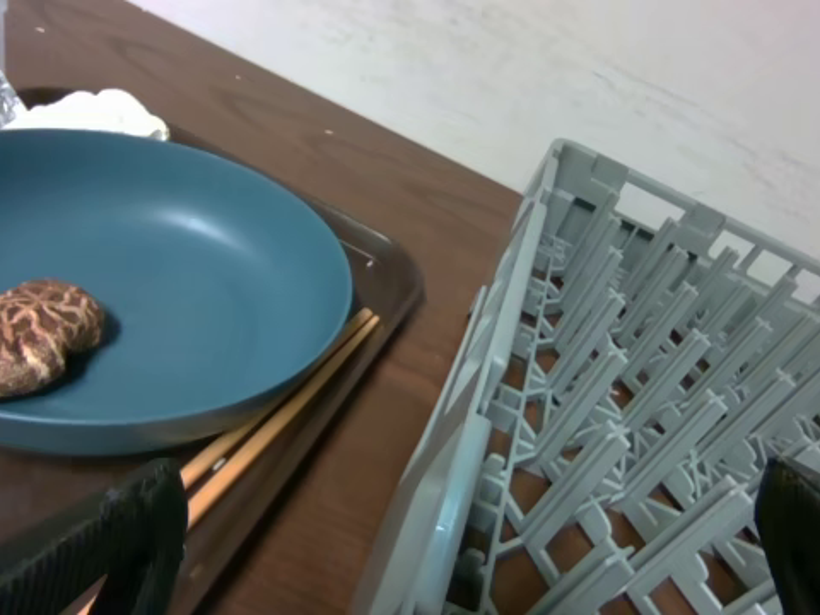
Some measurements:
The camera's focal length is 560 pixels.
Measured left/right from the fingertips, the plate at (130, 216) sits 19.8 cm left.
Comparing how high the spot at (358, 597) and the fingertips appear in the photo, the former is lower.
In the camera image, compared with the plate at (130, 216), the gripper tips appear lower.
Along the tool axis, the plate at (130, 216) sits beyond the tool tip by 23.2 cm.
